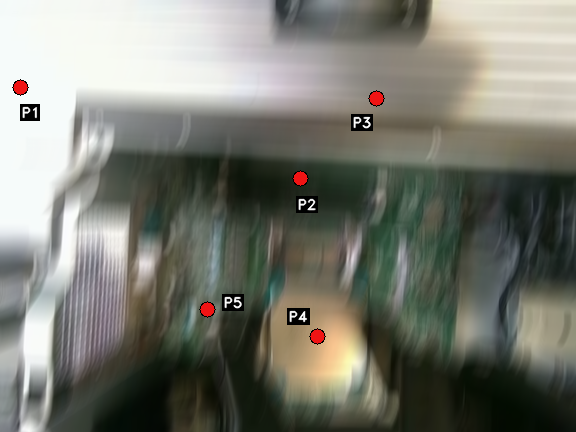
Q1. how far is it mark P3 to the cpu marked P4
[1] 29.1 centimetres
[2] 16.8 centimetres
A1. [1] 29.1 centimetres

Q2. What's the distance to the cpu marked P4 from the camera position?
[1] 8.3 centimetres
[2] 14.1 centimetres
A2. [2] 14.1 centimetres

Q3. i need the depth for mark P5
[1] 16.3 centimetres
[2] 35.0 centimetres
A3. [2] 35.0 centimetres

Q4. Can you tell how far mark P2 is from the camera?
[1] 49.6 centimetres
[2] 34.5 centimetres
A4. [2] 34.5 centimetres

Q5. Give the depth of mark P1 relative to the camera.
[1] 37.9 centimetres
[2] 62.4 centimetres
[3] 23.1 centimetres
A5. [1] 37.9 centimetres

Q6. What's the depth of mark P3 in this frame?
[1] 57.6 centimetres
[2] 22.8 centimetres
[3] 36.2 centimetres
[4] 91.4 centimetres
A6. [3] 36.2 centimetres

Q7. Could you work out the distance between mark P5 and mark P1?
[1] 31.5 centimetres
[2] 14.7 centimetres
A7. [1] 31.5 centimetres

